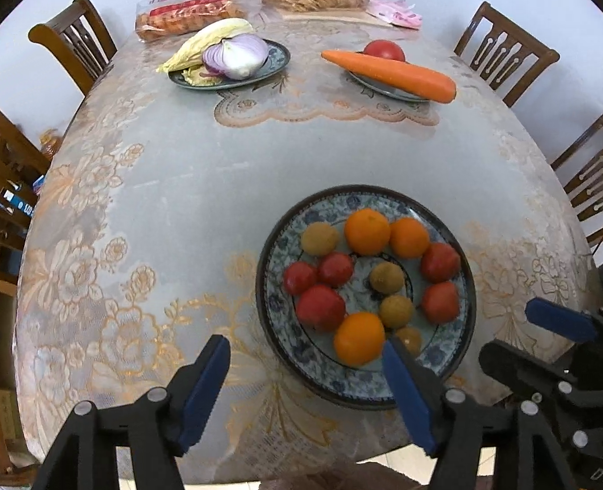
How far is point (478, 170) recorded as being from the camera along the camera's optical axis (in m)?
0.290

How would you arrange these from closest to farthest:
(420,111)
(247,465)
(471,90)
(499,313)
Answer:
(247,465) → (499,313) → (420,111) → (471,90)

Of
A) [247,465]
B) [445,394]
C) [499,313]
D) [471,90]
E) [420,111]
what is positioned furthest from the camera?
[471,90]

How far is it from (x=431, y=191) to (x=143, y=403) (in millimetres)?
293

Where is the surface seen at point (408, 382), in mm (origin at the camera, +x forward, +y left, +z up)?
(81, -37, -47)

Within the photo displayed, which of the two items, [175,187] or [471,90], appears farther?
[471,90]

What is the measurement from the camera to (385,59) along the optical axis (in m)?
0.293

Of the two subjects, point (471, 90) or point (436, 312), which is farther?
point (471, 90)

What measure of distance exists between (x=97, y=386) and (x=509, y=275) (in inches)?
16.05

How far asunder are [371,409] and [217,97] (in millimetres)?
369

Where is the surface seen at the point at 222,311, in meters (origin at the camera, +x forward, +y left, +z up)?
(0.194, 0.059, -0.049)

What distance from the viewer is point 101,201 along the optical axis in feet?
0.750

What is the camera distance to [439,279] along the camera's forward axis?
0.191m

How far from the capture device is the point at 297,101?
0.307 m

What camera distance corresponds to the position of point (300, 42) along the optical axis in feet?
1.305

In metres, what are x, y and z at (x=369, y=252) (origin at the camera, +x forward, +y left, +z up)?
(0.198, -0.050, -0.005)

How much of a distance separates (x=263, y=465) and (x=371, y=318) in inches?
5.22

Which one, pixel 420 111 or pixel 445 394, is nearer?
pixel 445 394

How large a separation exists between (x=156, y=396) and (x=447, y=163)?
0.344 metres

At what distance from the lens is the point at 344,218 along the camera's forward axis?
0.744 ft

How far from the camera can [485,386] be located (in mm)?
179

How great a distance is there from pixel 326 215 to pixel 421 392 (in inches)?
6.64

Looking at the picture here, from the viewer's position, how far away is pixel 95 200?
22.9 centimetres
